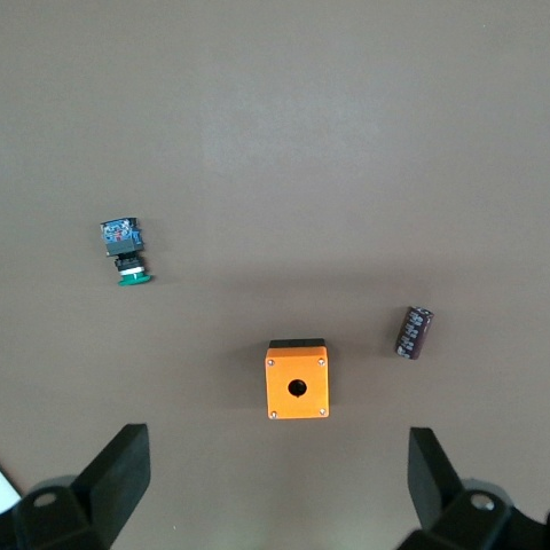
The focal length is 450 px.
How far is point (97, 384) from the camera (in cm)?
58.4
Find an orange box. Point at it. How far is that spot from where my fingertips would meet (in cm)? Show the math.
Where the fingertips would meet: pixel (283, 438), depth ≈ 16.4 cm
Orange box: pixel (298, 380), depth ≈ 53.1 cm
Forward = object depth - fingertip depth = 53.1 - 16.4 = 36.7 cm
Right of the fingertips ≈ -0.6 cm
Down from the fingertips ≈ 6.5 cm
Total distance = sqrt(forward^2 + right^2 + down^2) = sqrt(36.7^2 + (-0.6)^2 + 6.5^2) = 37.3 cm
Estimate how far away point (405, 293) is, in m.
0.56
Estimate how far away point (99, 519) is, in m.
0.12
